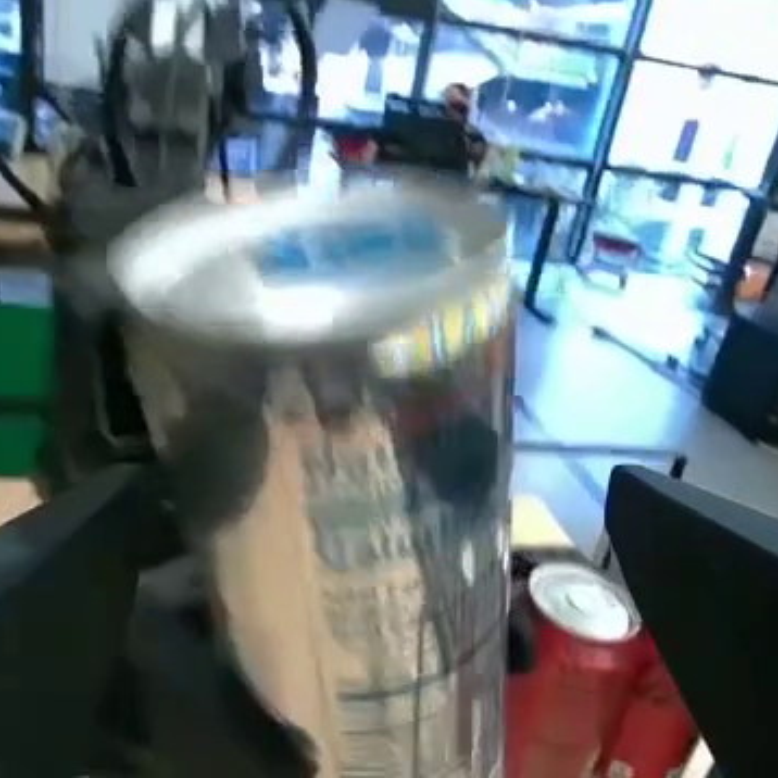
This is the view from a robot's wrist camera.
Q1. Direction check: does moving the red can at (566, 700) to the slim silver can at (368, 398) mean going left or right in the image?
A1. left

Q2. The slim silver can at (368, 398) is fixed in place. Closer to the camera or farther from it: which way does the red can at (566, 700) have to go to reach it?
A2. closer

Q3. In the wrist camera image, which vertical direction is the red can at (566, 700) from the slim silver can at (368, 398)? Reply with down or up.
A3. down

